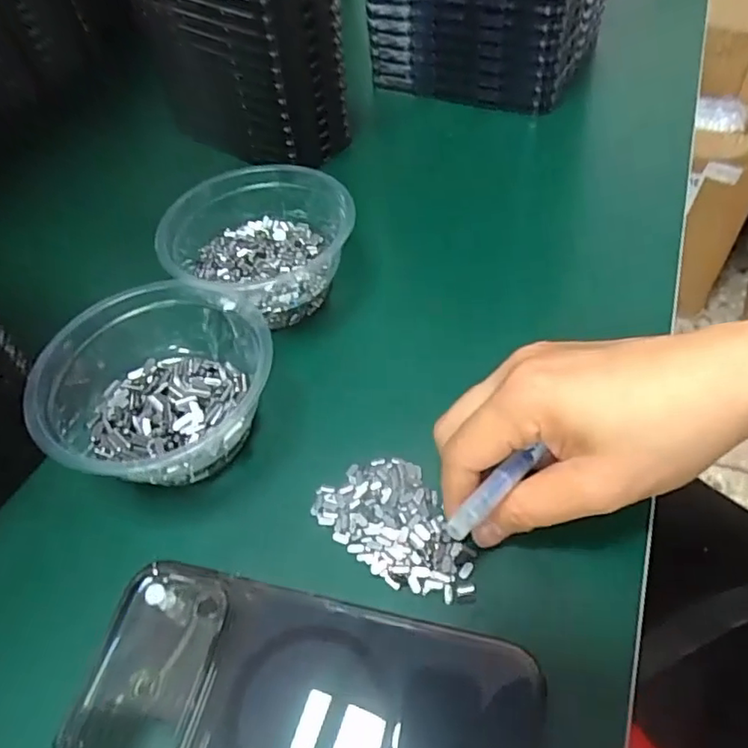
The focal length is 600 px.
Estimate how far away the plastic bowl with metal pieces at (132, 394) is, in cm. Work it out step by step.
Edge pixels: (26, 379), (268, 379)
True size ≈ 12.1 cm
Size in the image = 268 - 26 = 242 px
Depth = focal length · true size / size in the image = 600 · 12.1 / 242 = 30.0 cm
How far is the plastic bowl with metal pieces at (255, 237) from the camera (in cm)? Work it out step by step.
Edge pixels: (167, 209), (328, 294)
True size ≈ 11.2 cm
Size in the image = √((328 - 167)² + (294 - 209)²) = 182 px
Depth = focal length · true size / size in the image = 600 · 11.2 / 182 = 36.9 cm
